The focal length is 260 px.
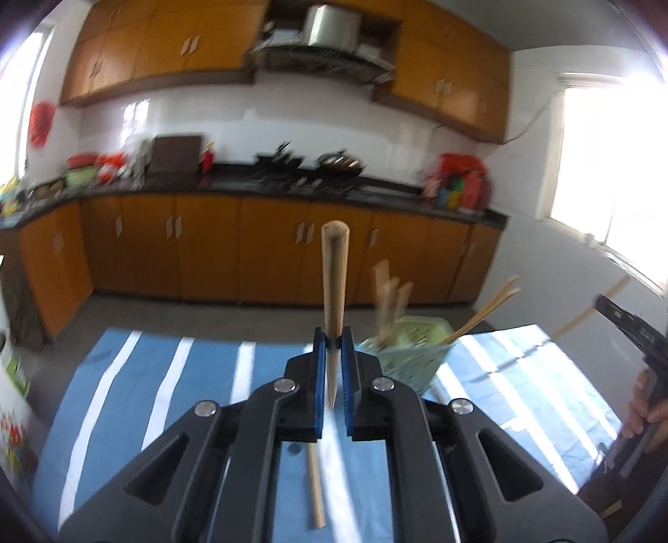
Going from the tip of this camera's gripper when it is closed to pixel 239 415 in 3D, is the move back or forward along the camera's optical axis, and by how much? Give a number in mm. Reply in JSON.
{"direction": "back", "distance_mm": 67}

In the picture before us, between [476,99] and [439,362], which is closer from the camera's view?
[439,362]

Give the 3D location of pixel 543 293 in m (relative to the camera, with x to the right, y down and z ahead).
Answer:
(1.455, 0.140, 1.334)

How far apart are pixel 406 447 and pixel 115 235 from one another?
175.7 cm

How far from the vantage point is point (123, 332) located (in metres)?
0.417

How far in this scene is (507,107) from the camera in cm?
144.8

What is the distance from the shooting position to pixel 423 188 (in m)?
2.024

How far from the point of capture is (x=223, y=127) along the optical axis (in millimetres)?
1507

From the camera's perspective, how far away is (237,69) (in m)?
1.067

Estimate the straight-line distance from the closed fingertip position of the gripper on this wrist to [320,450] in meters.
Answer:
0.275

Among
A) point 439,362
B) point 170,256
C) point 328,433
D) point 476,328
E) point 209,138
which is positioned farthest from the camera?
point 476,328

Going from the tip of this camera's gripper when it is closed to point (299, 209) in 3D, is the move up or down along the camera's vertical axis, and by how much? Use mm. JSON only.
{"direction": "up", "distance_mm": 378}

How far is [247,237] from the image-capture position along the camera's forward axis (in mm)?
1362

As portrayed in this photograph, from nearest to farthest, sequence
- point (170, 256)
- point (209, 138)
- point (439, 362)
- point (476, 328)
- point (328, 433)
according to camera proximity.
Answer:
1. point (328, 433)
2. point (439, 362)
3. point (170, 256)
4. point (209, 138)
5. point (476, 328)

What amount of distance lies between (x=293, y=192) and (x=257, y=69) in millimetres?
1065

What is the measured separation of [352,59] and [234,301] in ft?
5.447

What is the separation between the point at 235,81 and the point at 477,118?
70.38 inches

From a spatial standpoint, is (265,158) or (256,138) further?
(256,138)

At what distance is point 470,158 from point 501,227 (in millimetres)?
672

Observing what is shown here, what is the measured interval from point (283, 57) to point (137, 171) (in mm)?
1302

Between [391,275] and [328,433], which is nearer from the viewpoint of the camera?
[328,433]

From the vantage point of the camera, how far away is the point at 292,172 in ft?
4.941

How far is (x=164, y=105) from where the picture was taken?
1295 mm

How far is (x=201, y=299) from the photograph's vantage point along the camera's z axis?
1483 mm

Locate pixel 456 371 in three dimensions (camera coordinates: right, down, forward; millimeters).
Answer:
(264, 211, 474)

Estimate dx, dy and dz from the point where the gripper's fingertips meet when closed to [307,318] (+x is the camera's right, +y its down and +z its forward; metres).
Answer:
(-0.163, 0.254, 1.488)

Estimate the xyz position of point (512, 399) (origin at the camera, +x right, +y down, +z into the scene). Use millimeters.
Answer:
(375, 267, 392)
